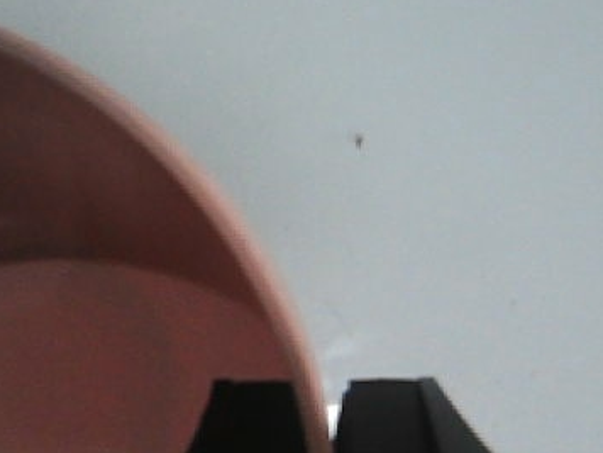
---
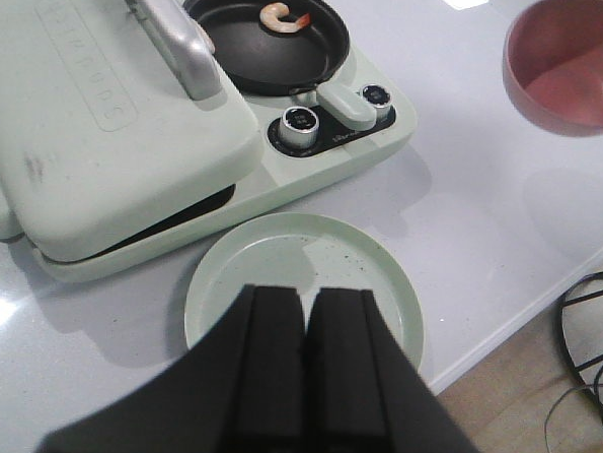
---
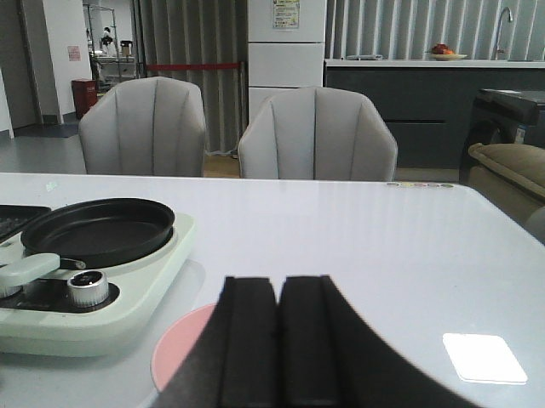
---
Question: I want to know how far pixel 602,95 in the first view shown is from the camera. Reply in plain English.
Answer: The picture puts pixel 602,95 in the first view shown at a depth of 309 mm.

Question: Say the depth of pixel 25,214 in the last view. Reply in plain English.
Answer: The distance between the camera and pixel 25,214 in the last view comes out to 585 mm.

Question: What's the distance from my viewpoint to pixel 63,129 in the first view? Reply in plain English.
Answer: The camera is separated from pixel 63,129 in the first view by 159 mm.

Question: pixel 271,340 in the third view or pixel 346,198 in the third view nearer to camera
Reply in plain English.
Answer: The nearer to the camera, of pixel 271,340 in the third view and pixel 346,198 in the third view, is pixel 271,340 in the third view.

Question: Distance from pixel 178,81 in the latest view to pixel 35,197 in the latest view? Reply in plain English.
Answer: A string stretched from pixel 35,197 in the latest view to pixel 178,81 in the latest view would measure 969 mm.

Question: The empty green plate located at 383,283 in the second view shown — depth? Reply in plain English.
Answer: The camera is separated from the empty green plate located at 383,283 in the second view shown by 426 mm.

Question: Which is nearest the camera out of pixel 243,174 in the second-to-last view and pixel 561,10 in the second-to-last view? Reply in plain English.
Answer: Of the two, pixel 243,174 in the second-to-last view and pixel 561,10 in the second-to-last view, the one nearest the camera is pixel 243,174 in the second-to-last view.

